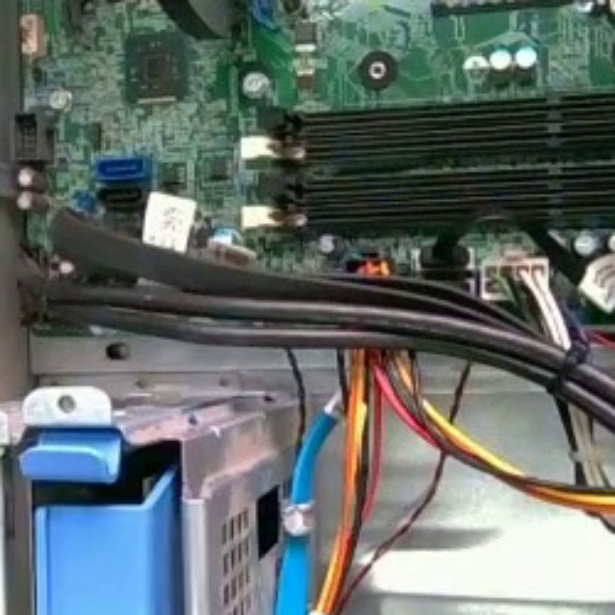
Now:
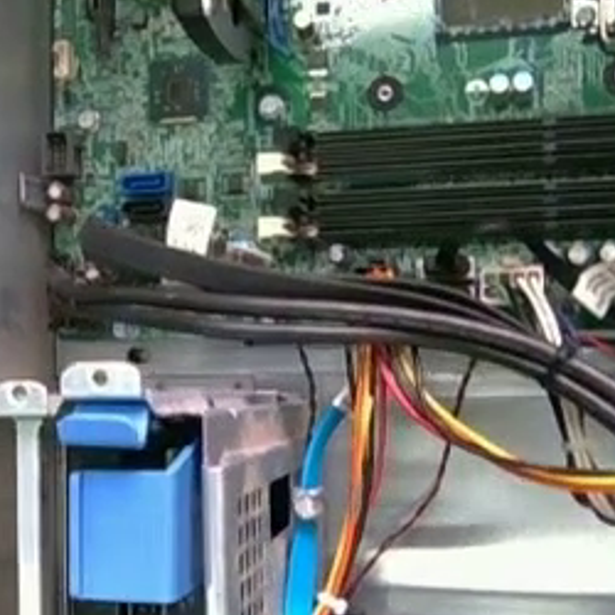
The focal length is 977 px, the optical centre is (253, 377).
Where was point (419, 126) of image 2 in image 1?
[414, 106]
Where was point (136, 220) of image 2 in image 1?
[113, 208]
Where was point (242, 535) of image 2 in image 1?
[227, 563]
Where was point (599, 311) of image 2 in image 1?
[607, 305]
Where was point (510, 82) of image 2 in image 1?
[512, 58]
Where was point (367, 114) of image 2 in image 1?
[359, 93]
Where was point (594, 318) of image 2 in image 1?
[601, 313]
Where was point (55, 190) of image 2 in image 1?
[25, 177]
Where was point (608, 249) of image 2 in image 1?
out of view
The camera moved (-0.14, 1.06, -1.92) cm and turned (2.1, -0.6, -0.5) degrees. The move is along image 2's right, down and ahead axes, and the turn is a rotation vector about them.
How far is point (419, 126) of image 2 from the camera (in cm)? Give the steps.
Same point in image 1: (414, 106)
Lens distortion: small
With the camera's turn undone = (414, 106) rotated by (-2.1, 0.6, 0.5) degrees = (425, 145)
Disparity in y = 145 - 126 = 19 px
Pixels from centre = 145 - 377 = -232 px
Depth = (focal length · move down - pixels from centre · move ahead) / disparity = (977 · 1.06 - (-232) · (-1.92)) / 19 = (1035.62 - 445.44) / 19 = 590.18 / 19 = 31.1 cm
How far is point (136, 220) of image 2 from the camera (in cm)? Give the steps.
Same point in image 1: (113, 208)
Lens distortion: small
With the camera's turn undone = (113, 208) rotated by (-2.1, 0.6, 0.5) degrees = (126, 244)
Disparity in y = 244 - 220 = 24 px
Pixels from centre = 244 - 377 = -133 px
Depth = (focal length · move down - pixels from centre · move ahead) / disparity = (977 · 1.06 - (-133) · (-1.92)) / 24 = (1035.62 - 255.36) / 24 = 780.26 / 24 = 32.5 cm
